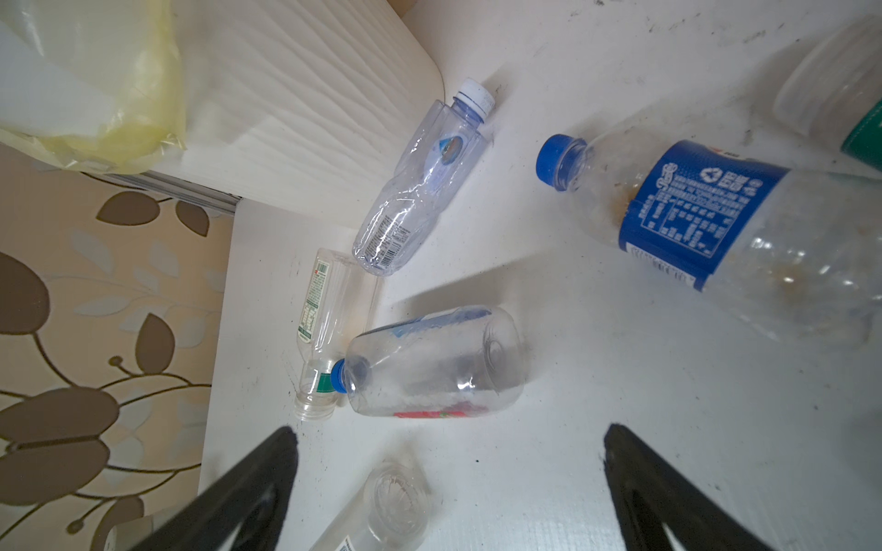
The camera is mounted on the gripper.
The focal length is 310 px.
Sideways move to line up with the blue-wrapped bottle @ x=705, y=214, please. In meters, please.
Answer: Close to 0.10 m right.
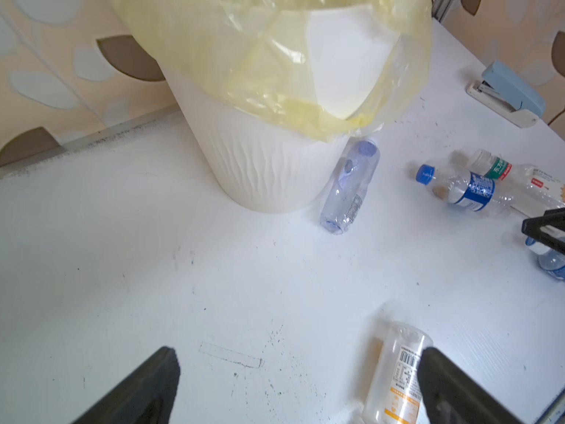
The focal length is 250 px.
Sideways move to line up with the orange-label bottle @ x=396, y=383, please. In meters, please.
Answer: Close to 0.11 m right.
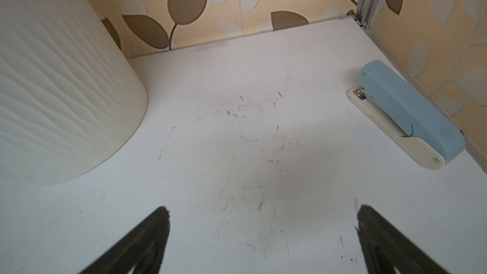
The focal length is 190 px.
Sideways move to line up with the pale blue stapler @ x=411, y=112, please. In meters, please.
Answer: Close to 0.19 m right.
